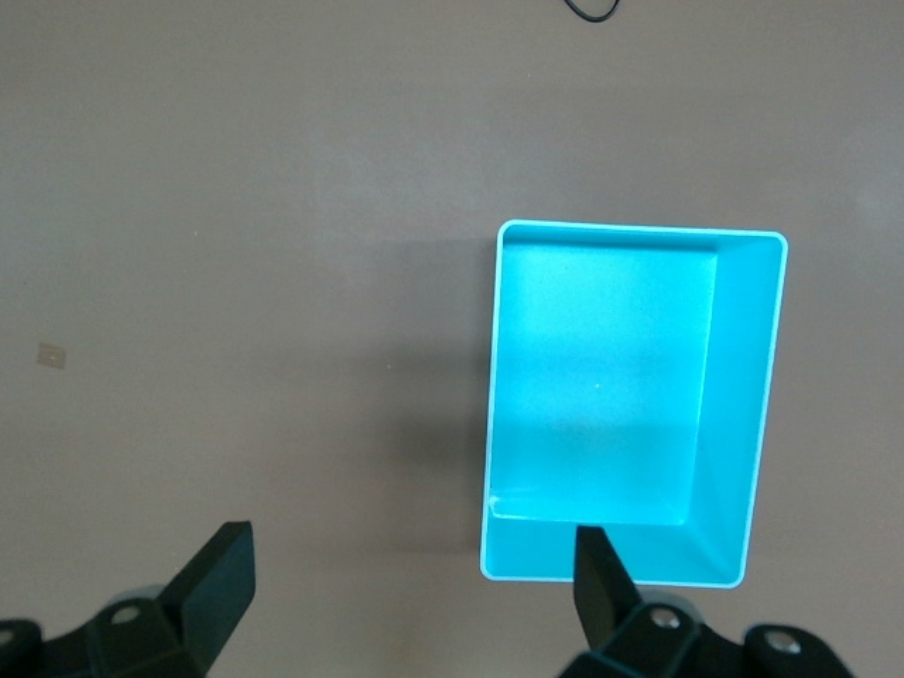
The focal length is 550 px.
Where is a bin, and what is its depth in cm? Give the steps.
Location: (745, 397)
Edges: (490, 398), (766, 413)
Size in pixels = √((766 - 490)² + (413 - 398)²) = 276 px
True size ≈ 25.4 cm
Distance from the camera = focal length · true size / size in pixels = 550 · 25.4 / 276 = 50.6 cm
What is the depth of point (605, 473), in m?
0.577
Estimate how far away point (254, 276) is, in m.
0.550
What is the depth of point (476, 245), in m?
0.544
